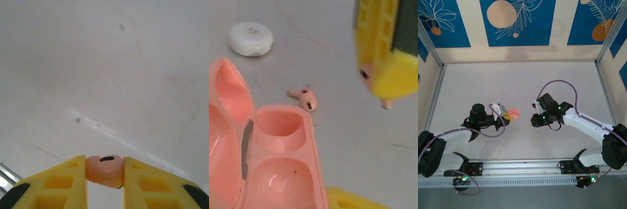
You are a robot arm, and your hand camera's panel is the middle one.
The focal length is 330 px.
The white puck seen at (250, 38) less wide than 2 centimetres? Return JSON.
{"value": false}
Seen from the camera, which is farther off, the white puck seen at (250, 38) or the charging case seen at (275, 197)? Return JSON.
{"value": "white puck"}
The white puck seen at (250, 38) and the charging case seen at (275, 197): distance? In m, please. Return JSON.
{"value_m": 0.284}
